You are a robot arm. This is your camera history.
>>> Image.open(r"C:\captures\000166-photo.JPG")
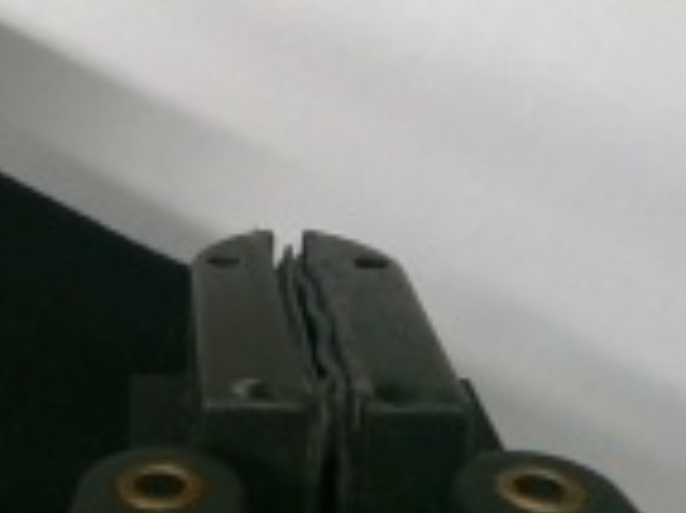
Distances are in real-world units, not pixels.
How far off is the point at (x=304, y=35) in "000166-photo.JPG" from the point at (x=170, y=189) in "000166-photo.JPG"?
About 4.5 cm.
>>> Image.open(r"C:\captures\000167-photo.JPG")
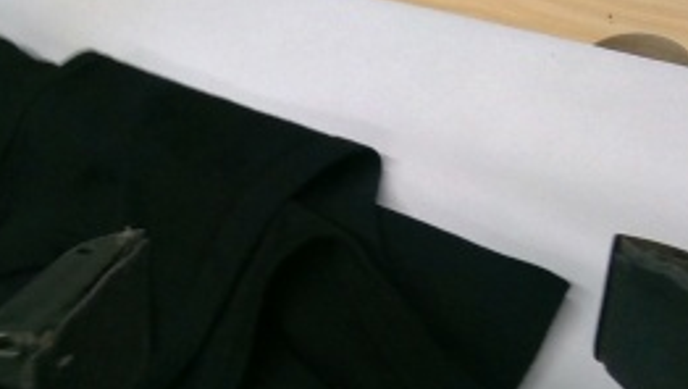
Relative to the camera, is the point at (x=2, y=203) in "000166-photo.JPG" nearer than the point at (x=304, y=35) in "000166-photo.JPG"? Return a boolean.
True
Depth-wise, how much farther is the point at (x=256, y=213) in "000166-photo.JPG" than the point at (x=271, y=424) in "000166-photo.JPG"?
About 12.3 cm.
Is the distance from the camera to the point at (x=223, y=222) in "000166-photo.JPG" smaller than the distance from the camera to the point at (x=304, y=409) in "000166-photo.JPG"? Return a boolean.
False
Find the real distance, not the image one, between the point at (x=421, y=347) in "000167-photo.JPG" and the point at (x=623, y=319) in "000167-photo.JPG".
About 10.5 cm.
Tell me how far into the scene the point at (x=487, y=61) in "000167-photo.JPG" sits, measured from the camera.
About 27.0 cm.
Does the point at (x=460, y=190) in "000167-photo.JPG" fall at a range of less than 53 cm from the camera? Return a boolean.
True
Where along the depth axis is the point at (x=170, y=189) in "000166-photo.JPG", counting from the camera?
About 20.4 cm.
